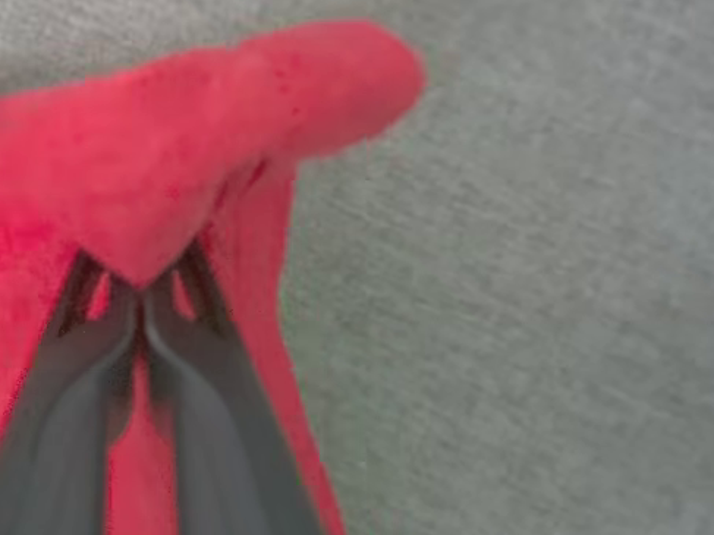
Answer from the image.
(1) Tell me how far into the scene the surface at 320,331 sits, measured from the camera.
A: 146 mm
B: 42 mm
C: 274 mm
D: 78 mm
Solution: A: 146 mm
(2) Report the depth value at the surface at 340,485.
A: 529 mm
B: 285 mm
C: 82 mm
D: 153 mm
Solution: D: 153 mm
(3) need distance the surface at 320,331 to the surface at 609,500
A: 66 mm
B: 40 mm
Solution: A: 66 mm
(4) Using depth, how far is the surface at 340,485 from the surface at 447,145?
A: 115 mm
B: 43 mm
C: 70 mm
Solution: C: 70 mm
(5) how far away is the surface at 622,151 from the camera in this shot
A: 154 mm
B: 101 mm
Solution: A: 154 mm
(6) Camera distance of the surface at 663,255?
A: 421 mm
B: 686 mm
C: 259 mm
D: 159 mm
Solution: D: 159 mm
